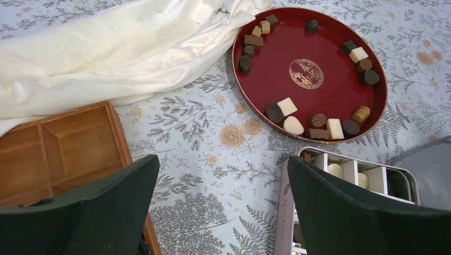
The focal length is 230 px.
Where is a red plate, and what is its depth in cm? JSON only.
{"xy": [332, 94], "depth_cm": 42.9}
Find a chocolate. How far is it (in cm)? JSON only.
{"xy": [244, 65], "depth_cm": 40.7}
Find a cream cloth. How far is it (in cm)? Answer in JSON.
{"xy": [132, 51], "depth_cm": 36.9}
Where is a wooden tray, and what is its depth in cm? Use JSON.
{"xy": [63, 151], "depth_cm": 32.1}
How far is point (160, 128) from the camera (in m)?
0.358
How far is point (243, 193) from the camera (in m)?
0.339
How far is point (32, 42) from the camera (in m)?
0.310
